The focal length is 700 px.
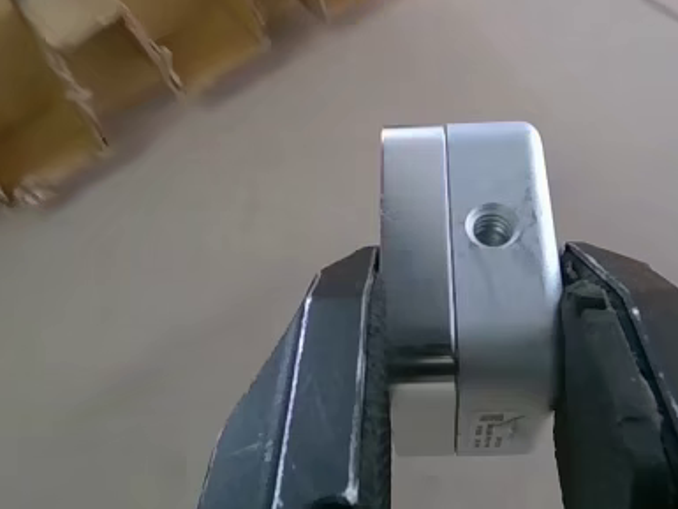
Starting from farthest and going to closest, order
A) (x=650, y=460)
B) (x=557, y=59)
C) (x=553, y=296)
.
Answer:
1. (x=557, y=59)
2. (x=553, y=296)
3. (x=650, y=460)

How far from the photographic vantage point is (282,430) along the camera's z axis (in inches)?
2.52

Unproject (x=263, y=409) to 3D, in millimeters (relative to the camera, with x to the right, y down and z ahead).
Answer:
(-7, 14, 66)

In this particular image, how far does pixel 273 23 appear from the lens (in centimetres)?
19.9

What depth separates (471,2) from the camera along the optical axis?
192mm

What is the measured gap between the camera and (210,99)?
18.6cm

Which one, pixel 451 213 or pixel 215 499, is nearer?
pixel 215 499

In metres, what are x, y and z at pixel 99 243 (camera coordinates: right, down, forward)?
(-0.055, -0.003, 0.168)

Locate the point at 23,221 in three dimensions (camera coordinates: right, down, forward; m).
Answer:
(-0.076, -0.008, 0.176)

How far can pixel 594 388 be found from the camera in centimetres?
6.8

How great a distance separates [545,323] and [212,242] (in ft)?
0.319

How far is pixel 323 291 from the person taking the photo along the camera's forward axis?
0.083m

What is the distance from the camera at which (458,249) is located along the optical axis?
88mm

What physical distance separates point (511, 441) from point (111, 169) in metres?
0.127

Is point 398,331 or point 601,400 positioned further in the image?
point 398,331

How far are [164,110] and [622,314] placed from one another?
0.472ft

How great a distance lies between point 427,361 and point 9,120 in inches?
5.44

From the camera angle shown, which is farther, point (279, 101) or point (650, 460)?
point (279, 101)

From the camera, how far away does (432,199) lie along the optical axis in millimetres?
93

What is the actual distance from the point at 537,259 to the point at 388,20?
12.6 cm

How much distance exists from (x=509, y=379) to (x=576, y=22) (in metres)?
0.139

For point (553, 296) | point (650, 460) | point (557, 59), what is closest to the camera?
point (650, 460)

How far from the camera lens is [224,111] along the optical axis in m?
0.183
